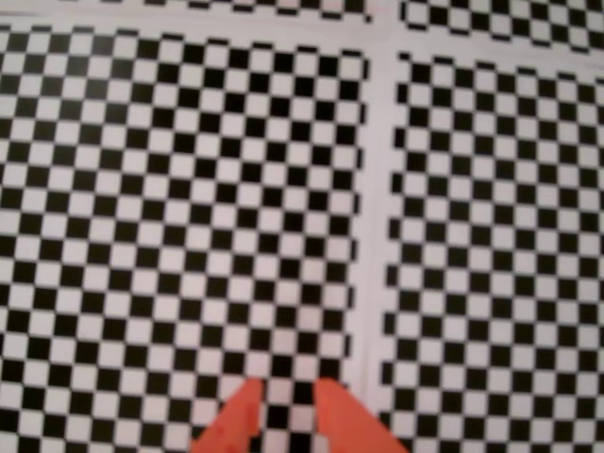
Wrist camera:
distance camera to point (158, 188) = 9.3 cm
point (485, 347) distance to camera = 9.5 cm
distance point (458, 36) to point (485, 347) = 9.3 cm
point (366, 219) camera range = 9.5 cm
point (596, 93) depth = 10.0 cm
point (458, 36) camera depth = 9.9 cm
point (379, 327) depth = 9.5 cm
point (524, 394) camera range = 9.5 cm
